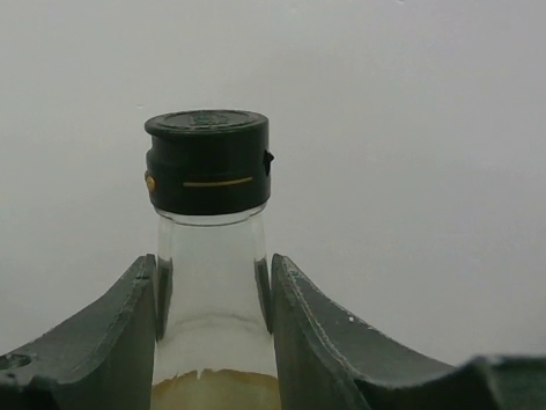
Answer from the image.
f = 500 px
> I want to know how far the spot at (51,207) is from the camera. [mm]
335
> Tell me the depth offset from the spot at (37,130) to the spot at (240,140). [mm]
-214
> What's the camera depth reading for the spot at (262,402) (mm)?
139
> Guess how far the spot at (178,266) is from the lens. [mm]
127
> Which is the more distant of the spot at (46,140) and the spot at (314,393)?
spot at (46,140)
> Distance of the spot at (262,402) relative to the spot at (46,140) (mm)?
259
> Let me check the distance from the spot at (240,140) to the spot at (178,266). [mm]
38
